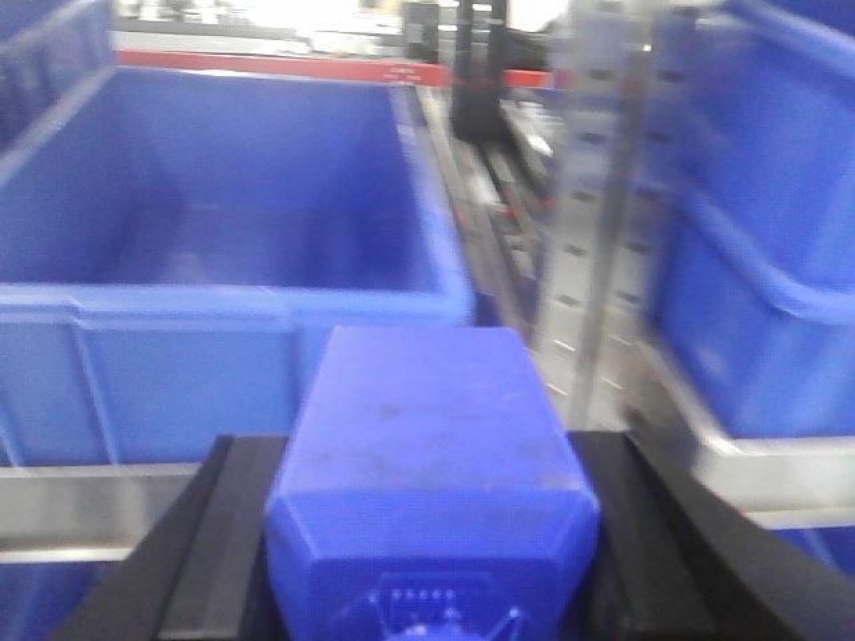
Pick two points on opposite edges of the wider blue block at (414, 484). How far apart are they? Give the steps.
True size ~ 3.8 cm
Endpoints: (274, 484), (588, 484)
Apparent size = 588 - 274 = 314 px
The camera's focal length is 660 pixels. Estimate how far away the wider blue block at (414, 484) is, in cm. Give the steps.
Distance from the camera = focal length * true size / apparent size = 660 * 3.8 / 314 = 8.0 cm
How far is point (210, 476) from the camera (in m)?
0.093
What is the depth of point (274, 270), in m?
0.741
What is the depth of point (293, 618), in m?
0.077
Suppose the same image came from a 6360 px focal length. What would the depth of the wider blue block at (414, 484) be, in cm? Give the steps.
Distance from the camera = focal length * true size / apparent size = 6360 * 3.8 / 314 = 77.0 cm
